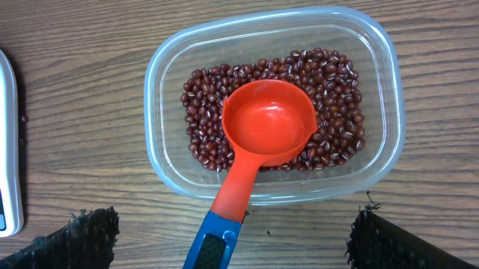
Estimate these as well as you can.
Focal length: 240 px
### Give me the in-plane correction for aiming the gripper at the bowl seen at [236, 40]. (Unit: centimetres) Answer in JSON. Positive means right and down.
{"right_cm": -0.1, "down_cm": -6.0}

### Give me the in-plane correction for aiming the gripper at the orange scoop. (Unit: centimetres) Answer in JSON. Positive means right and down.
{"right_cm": 2.3, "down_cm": -0.4}

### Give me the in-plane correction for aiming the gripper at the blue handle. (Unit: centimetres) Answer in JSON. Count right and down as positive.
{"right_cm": -1.0, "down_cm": 3.4}

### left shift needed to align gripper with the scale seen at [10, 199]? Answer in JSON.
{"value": true}

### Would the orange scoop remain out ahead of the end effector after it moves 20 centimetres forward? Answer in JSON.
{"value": false}

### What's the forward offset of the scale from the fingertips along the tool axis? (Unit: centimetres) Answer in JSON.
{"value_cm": 11.8}

